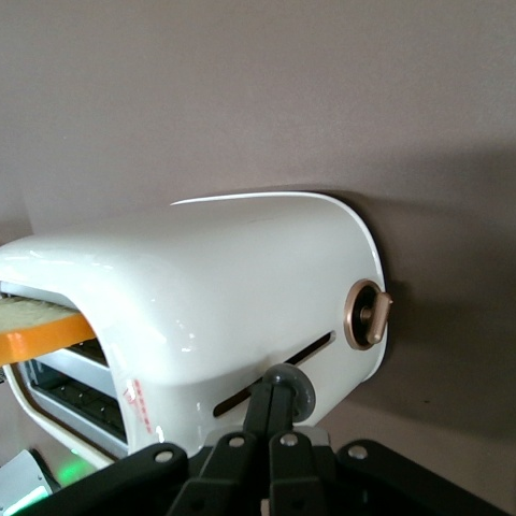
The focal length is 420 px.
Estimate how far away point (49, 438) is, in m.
0.843
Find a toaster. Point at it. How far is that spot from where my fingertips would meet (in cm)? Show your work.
Where the fingertips would meet: at (277, 401), depth ≈ 15.5 cm
Toaster: at (199, 292), depth ≈ 16.0 cm
Ahead = object depth - fingertip depth = 16.0 - 15.5 = 0.5 cm
Right of the fingertips ≈ -3.0 cm
Down from the fingertips ≈ -4.0 cm
Distance = √(ahead² + right² + down²) = √(0.5² + (-3.0)² + (-4.0)²) = 5.0 cm
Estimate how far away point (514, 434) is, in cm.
24.0
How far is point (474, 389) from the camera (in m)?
0.248
